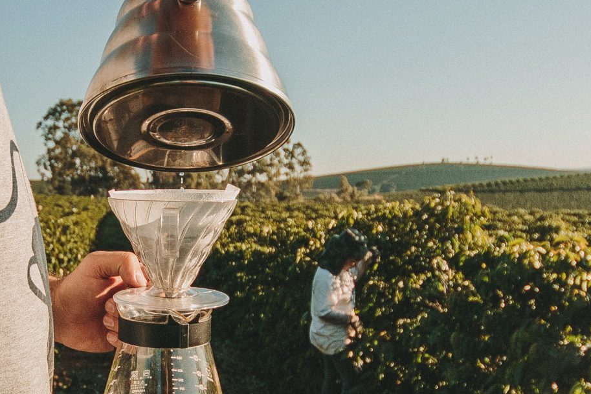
Prompt: What's the depth of the white paper filter in this frame?
Options: 64.5 cm | 43.7 cm
Response: 64.5 cm

Prompt: What depth does the camera see point <175, 60> at?
Options: 53.8 cm | 25.1 cm
Response: 53.8 cm

Prompt: distance the white paper filter seen at <173, 229> and point <175, 60>
Options: 33.1 cm | 22.4 cm | 15.2 cm
Response: 15.2 cm

